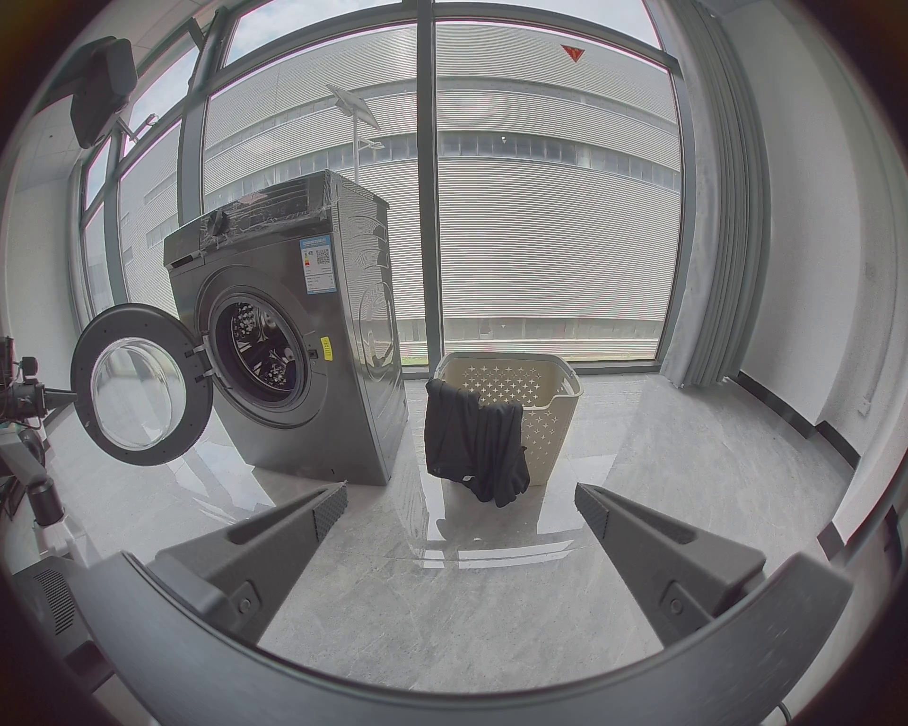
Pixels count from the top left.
Quick check: width of the black garment located at <474, 447>?
Answer:
Side to side, the width of the black garment located at <474, 447> is about 8.9 inches.
Determine whether the cream laundry basket located at <540, 382> or the black garment located at <474, 447> is closer to the camera.
Answer:
Comparing the cream laundry basket located at <540, 382> and the black garment located at <474, 447>, the smaller distance from the camera belongs to the black garment.
